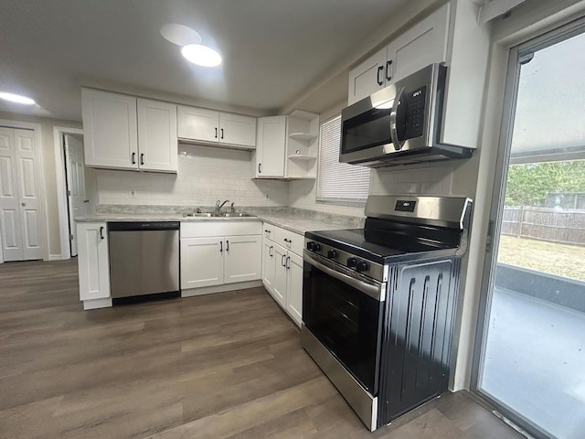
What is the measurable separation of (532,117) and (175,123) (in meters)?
3.17

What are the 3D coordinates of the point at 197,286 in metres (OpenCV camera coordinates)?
(-1.09, 0.78, 2.94)

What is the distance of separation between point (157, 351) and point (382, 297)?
1.73 m

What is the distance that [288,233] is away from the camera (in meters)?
2.36

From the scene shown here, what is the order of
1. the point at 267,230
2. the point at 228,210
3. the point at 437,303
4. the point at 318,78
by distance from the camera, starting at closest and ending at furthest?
1. the point at 437,303
2. the point at 318,78
3. the point at 267,230
4. the point at 228,210

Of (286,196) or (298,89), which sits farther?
(286,196)

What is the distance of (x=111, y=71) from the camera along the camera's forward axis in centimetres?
240

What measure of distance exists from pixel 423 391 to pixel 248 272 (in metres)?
2.18

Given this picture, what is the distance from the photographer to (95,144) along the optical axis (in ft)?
8.87

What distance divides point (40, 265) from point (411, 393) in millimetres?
5175

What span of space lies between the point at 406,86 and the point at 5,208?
569cm

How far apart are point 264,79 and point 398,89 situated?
5.00 feet

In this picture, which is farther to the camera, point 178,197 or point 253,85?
point 178,197

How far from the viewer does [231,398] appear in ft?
4.93

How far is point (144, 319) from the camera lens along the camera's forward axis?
2.40 metres

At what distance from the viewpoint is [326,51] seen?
2.01 meters

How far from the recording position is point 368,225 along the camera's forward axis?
6.75 ft

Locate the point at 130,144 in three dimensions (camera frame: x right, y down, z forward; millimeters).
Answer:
(-1805, -839, 2826)

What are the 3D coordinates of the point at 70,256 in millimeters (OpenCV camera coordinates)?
(-3831, 640, 4391)

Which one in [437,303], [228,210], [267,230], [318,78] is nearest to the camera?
[437,303]

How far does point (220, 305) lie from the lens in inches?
107

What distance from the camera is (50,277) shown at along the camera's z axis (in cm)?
342

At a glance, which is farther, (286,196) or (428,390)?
(286,196)
